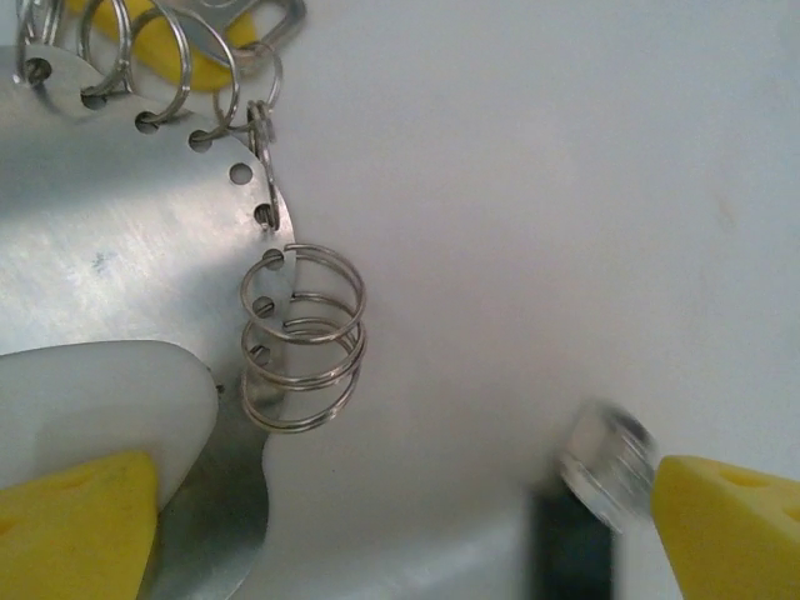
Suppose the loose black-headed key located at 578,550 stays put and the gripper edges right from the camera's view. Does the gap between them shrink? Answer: Yes
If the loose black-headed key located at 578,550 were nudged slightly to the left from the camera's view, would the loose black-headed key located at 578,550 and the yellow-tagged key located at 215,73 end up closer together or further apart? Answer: Closer together
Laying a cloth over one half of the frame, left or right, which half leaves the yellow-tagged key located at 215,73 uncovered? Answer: Right
